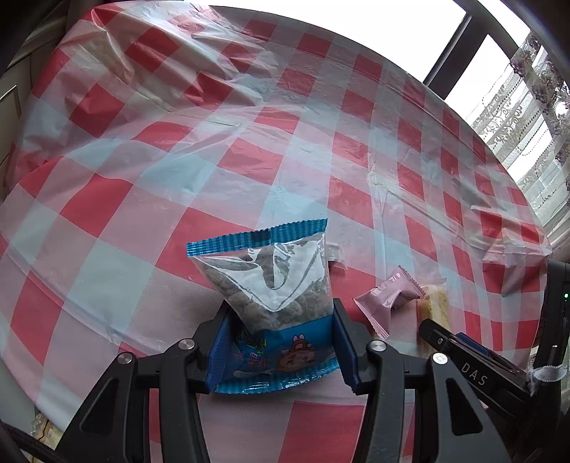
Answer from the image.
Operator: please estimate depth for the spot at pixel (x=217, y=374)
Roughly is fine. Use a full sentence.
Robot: In camera coordinates, the spot at pixel (x=217, y=374) has a depth of 7 centimeters.
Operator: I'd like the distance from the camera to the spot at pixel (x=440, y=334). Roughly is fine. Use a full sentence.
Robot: Measured from the camera, the spot at pixel (x=440, y=334) is 13 centimeters away.
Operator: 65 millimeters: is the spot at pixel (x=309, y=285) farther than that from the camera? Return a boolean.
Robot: true
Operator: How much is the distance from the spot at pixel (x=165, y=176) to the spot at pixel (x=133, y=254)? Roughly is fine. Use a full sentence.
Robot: The spot at pixel (x=133, y=254) lies at a distance from the spot at pixel (x=165, y=176) of about 8 centimeters.
